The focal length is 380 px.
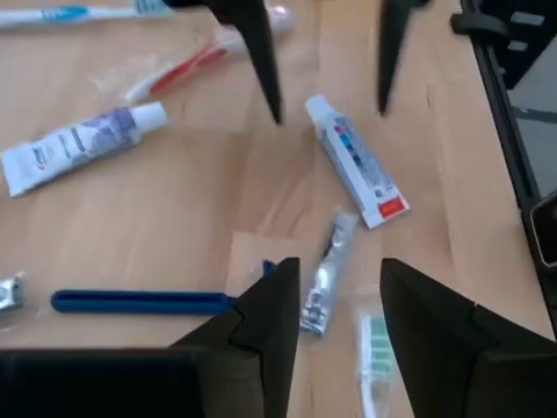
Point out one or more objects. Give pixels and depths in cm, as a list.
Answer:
- toothpaste tube (354, 174): 24.1 cm

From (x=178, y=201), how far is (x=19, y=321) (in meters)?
0.100

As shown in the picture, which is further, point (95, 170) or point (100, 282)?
point (95, 170)

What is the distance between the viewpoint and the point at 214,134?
0.880ft

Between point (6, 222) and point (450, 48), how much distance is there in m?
0.376

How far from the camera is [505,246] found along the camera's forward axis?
0.237m

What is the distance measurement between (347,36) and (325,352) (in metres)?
0.276

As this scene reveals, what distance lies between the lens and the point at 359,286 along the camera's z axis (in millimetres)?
217

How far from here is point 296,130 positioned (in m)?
0.276

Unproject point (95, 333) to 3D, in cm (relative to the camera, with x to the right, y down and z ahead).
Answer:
(-9.2, 6.3, 19.5)

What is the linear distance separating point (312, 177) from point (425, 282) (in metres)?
0.177

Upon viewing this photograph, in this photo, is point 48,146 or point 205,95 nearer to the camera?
point 48,146

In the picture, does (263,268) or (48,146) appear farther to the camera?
(48,146)

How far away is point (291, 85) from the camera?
0.300 meters

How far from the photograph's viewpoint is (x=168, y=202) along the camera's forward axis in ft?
0.779

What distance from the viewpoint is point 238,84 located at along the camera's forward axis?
11.66 inches

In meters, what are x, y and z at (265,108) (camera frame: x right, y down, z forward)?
(-0.009, -0.075, 0.284)

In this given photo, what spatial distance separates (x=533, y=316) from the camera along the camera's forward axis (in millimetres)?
214
